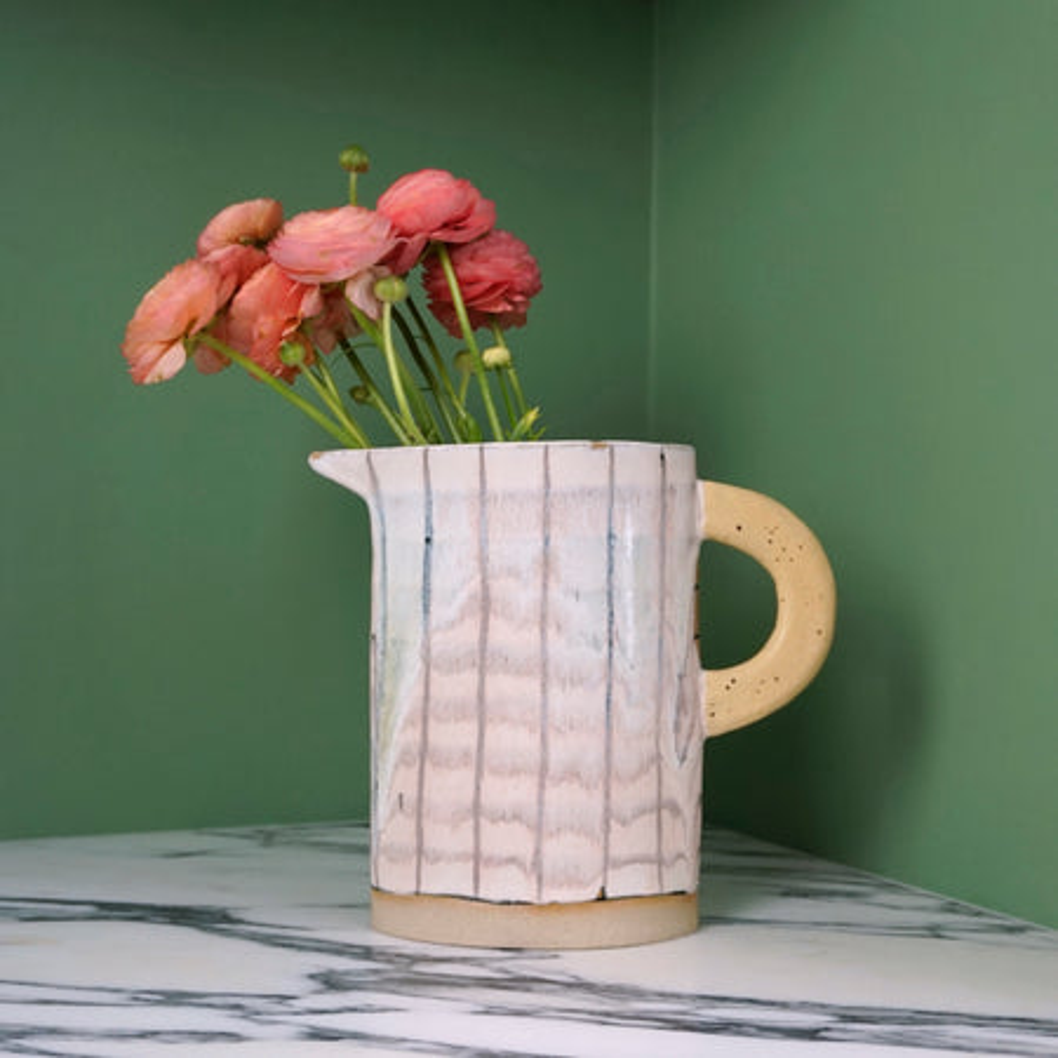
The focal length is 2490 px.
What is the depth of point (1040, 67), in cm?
97.8
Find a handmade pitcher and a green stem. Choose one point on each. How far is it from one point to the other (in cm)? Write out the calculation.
Handmade pitcher: pixel (558, 682), depth ≈ 92.6 cm
Green stem: pixel (469, 337), depth ≈ 98.0 cm
Difference in the image plane ≈ 13.7 cm
Depth difference = 98.0 - 92.6 = 5.4 cm
Distance = sqrt(difference in the image plane^2 + depth difference^2) = sqrt(13.7^2 + 5.4^2) = 14.7 cm
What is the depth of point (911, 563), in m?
1.05
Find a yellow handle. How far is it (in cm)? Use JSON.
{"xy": [791, 614], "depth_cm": 96.8}
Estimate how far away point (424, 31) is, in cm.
122.6
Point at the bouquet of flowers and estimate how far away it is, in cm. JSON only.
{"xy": [358, 311], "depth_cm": 97.5}
